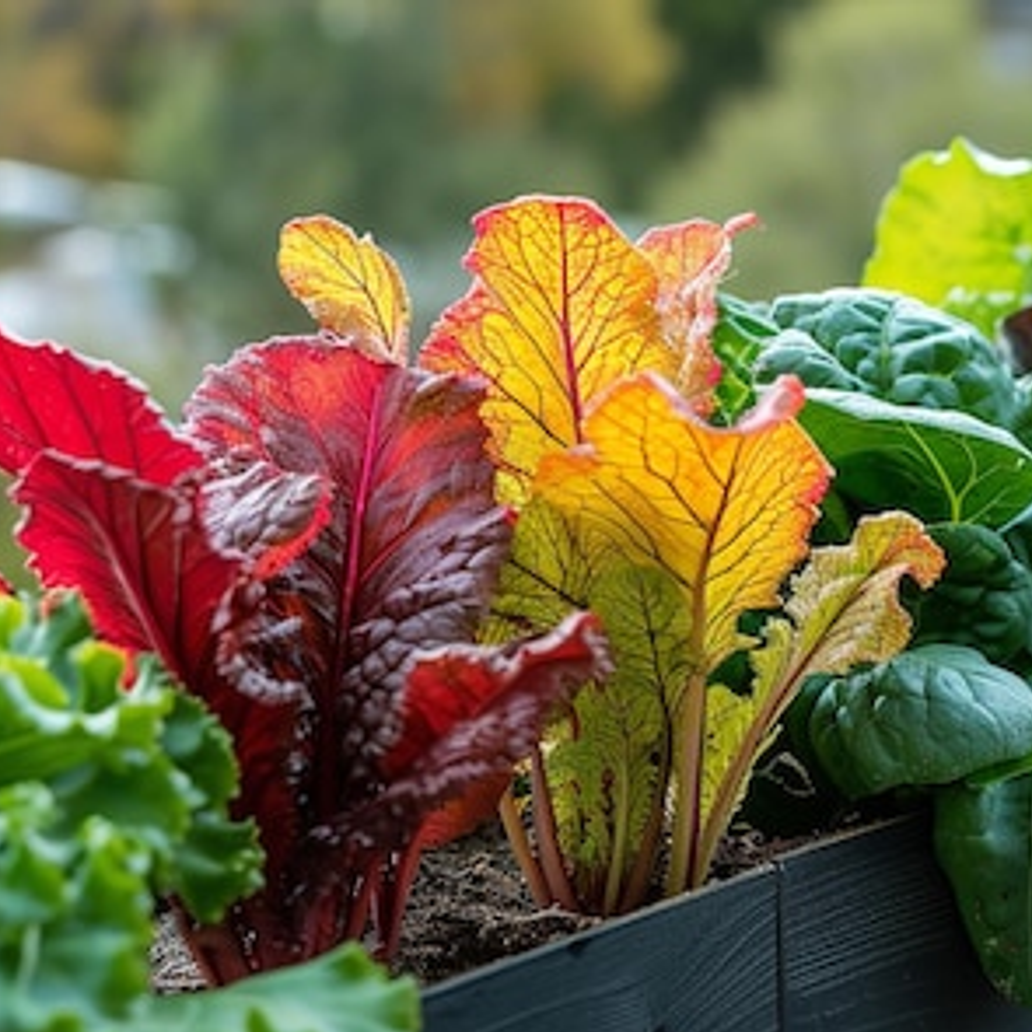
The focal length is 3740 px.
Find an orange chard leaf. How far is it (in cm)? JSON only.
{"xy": [813, 645], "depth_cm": 108.3}
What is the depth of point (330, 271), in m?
1.08
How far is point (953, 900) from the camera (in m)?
1.14
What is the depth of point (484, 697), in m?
0.97
